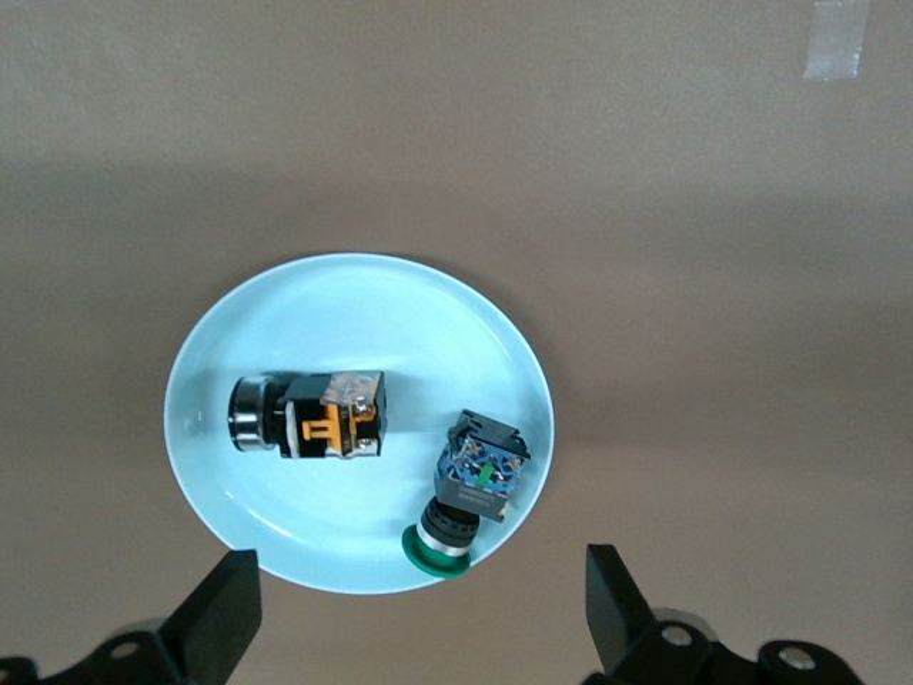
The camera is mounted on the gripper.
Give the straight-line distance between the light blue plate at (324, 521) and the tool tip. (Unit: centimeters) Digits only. 15.5
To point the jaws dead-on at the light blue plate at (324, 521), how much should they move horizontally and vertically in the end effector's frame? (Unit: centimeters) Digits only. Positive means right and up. [-6.5, -4.4]
